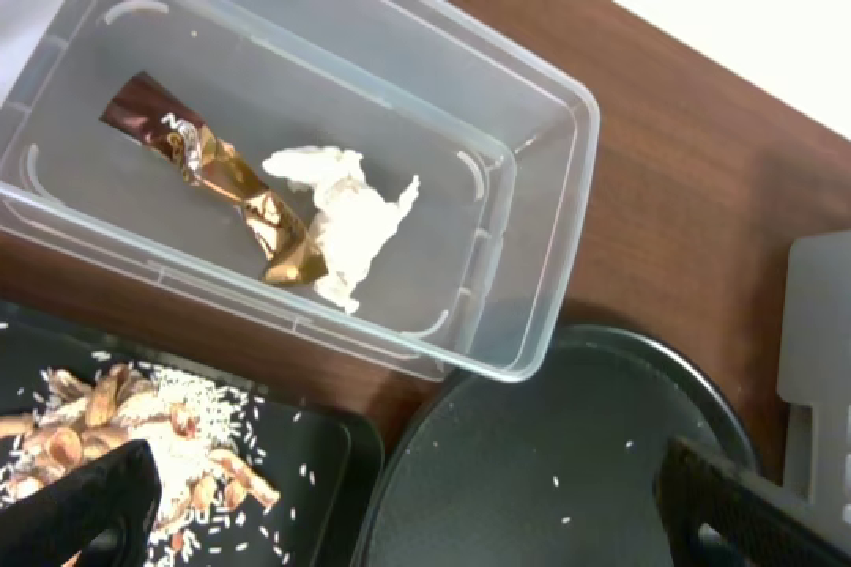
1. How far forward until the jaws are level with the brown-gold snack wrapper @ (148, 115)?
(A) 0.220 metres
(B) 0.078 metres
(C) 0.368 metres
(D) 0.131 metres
A
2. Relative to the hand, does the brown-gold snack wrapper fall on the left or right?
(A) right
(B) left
B
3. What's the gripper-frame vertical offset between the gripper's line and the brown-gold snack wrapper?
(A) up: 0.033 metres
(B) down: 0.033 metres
A
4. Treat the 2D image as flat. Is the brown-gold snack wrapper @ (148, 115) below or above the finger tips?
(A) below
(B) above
B
